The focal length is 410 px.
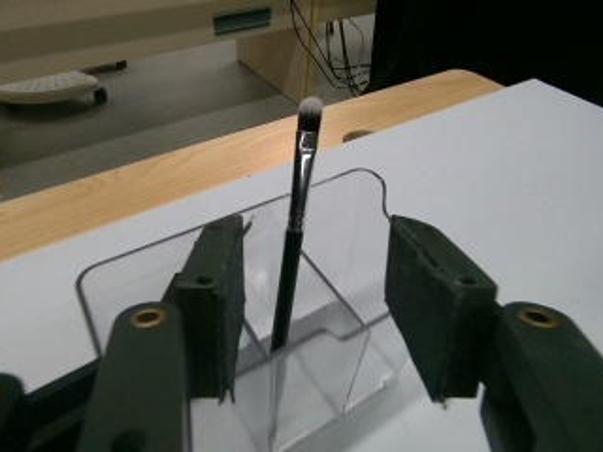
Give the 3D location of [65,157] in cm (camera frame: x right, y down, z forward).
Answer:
(-82.6, -24.0, 136.1)

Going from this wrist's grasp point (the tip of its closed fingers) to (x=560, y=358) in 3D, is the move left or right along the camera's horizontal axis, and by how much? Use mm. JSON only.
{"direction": "right", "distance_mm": 35}

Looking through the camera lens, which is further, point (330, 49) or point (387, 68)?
point (330, 49)

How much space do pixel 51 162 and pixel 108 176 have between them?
47.20 inches

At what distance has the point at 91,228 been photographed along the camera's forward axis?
311mm

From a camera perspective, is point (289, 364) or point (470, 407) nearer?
point (289, 364)

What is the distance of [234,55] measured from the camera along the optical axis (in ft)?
6.776

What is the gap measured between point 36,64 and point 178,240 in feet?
4.082

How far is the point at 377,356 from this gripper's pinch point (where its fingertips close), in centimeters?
8.3

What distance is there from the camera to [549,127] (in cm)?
43.3

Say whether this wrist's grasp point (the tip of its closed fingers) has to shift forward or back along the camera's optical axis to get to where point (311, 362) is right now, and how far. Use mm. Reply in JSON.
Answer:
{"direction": "forward", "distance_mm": 22}

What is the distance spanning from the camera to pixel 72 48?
3.625 ft

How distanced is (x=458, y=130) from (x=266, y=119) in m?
1.284

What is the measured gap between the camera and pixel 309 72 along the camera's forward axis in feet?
5.323

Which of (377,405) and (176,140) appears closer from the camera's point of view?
(377,405)

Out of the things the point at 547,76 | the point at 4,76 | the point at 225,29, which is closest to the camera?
the point at 4,76

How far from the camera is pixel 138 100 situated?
65.66 inches

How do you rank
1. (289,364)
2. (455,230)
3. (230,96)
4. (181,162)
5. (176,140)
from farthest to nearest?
1. (230,96)
2. (176,140)
3. (181,162)
4. (455,230)
5. (289,364)

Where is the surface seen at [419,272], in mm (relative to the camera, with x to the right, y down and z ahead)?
(25, 10, 90)

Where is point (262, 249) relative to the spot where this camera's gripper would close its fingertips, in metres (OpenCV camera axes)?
(-0.020, 0.004, 0.065)

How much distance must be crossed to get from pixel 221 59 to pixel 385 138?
1852 millimetres

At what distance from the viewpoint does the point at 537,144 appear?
40.8cm

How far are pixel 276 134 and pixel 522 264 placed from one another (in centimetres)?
25.6

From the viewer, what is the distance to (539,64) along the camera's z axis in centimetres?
117.0

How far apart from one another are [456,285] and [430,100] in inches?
18.65

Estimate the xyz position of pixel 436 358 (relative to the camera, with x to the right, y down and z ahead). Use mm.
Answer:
(27, 26, 83)

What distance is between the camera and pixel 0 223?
1.014 ft
